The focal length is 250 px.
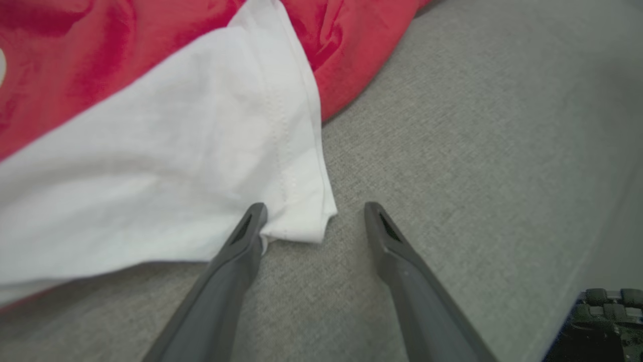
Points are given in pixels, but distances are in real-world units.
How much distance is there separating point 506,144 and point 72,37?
223mm

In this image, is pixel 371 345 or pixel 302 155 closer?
pixel 371 345

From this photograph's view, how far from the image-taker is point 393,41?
0.428 ft

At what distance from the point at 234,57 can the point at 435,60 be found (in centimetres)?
12.6

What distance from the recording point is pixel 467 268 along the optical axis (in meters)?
0.097

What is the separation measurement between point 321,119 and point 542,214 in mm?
114

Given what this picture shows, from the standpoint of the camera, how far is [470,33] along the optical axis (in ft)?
0.582

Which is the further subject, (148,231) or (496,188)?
(496,188)

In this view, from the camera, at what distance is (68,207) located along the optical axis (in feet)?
0.255

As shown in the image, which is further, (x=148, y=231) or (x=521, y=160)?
(x=521, y=160)

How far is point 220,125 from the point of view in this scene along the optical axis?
0.095 m

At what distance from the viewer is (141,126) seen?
0.287 ft

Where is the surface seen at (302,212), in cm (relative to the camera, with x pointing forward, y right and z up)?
(9.5, -0.7, -0.8)

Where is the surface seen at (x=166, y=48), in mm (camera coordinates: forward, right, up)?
(108, -70, 65)

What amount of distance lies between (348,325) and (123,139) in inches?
3.96

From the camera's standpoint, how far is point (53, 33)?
118 millimetres

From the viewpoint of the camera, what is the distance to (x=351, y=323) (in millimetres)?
82

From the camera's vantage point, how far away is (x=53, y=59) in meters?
0.107

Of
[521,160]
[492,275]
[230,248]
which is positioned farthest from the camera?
[521,160]

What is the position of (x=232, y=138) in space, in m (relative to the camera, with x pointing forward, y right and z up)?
(0.096, -0.034, 0.021)

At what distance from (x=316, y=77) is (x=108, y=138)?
0.082m

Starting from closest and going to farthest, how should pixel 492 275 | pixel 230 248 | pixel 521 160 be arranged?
pixel 230 248 < pixel 492 275 < pixel 521 160
